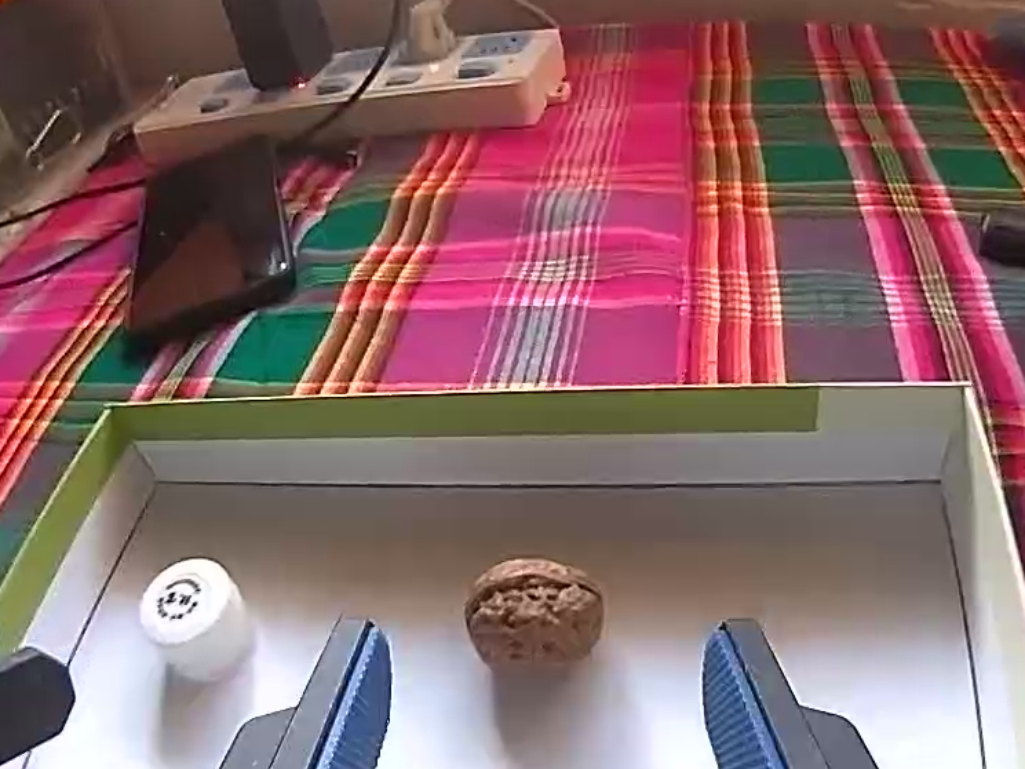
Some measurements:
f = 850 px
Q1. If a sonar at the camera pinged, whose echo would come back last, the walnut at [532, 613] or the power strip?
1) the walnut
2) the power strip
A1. 2)

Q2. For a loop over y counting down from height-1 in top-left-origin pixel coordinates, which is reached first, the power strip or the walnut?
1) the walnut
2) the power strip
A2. 1)

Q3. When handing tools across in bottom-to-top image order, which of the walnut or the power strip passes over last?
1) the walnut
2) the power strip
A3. 2)

